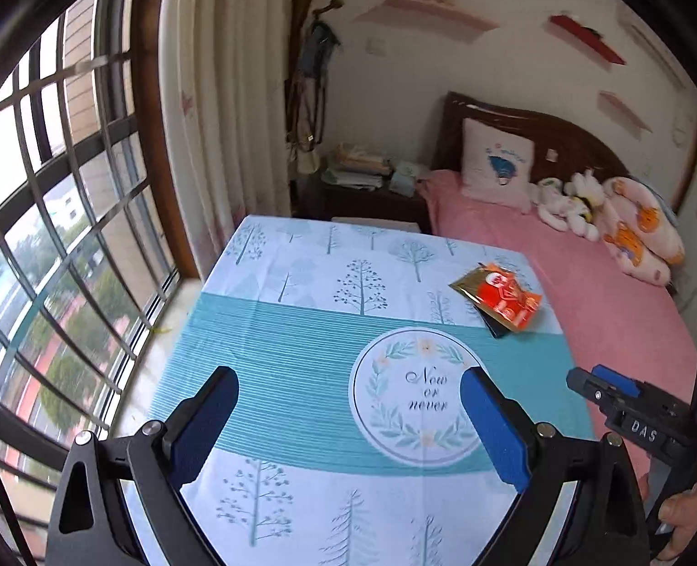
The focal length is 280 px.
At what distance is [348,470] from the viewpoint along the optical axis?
10.11 inches

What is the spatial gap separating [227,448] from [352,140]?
135.7 centimetres

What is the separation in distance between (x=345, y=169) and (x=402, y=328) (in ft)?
2.962

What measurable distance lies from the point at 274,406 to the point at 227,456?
0.281 feet

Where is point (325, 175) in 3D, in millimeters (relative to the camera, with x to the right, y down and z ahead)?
(-97, -450, 1108)

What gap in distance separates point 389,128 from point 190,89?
1014 millimetres

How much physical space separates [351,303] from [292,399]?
175mm

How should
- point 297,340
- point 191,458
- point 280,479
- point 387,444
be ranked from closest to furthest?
point 191,458 < point 280,479 < point 387,444 < point 297,340

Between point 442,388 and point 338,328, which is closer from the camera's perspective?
point 442,388

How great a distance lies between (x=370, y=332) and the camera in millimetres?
395

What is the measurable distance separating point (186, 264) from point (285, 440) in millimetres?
769

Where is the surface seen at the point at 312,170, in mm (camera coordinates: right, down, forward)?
(-139, -437, 1022)

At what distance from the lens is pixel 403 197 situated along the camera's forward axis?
1.092 metres

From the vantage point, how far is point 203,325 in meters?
0.373

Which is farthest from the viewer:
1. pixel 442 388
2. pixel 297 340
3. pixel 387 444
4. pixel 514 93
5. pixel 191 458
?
pixel 514 93

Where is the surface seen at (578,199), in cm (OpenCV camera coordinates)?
(122.1, -45.7, 106.6)

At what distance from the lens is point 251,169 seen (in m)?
0.733

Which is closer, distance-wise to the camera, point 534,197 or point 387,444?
point 387,444

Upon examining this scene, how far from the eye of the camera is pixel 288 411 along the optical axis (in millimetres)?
300

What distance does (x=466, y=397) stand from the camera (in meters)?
0.102

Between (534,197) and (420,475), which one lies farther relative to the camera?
(534,197)

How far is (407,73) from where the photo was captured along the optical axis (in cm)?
102.8

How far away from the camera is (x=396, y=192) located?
1.107 m
